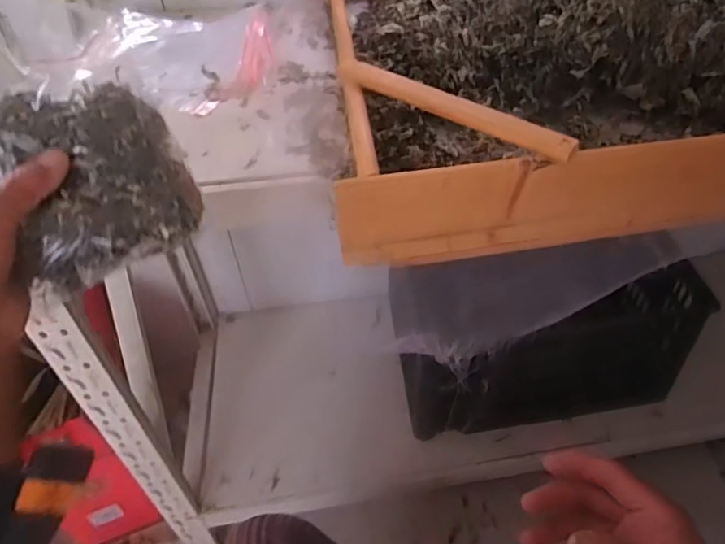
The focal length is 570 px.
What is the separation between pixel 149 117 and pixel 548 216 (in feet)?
0.93

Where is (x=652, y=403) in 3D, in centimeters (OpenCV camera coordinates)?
(54.6, 24.4, 105.1)

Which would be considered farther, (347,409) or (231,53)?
(347,409)

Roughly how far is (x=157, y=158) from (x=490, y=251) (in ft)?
0.79

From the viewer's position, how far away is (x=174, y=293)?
115.4 centimetres

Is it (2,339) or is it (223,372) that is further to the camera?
(223,372)

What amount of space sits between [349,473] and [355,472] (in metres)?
0.01

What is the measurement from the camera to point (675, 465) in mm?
1150

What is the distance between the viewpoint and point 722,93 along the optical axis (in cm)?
49.5

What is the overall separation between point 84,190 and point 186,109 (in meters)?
0.26

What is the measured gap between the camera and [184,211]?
1.220 ft

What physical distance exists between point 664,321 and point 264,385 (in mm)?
745

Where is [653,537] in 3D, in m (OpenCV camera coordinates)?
(0.174, 0.156, 0.340)

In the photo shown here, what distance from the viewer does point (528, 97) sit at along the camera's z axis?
21.44 inches

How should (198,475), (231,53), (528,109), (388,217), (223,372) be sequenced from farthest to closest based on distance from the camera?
(223,372), (198,475), (231,53), (528,109), (388,217)

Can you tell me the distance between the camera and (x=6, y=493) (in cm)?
31.6

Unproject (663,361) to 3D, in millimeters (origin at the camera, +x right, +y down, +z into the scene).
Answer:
(559, 164, 1028)

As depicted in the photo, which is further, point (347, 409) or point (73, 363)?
point (347, 409)

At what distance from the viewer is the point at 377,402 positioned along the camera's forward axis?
1.08 m

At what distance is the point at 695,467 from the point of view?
1.14m

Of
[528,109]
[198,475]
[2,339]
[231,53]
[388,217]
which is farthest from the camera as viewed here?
[198,475]

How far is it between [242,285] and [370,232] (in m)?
0.86

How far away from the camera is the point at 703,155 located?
0.39m
